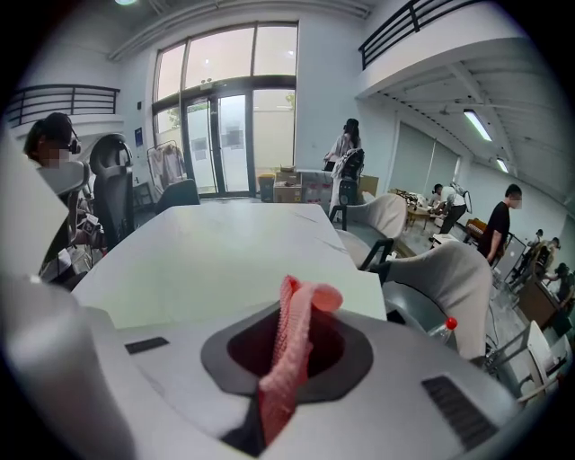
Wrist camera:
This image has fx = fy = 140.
Q: Point (168, 213) vs the sheet at (207, 278), which is nearer the lens?
A: The sheet at (207, 278) is in front.
Q: Which is at less depth: point (172, 207) or point (295, 186)?
A: It's point (172, 207).
Q: What's the z-distance of point (168, 214) from the camera?
A: Around 0.46 m.
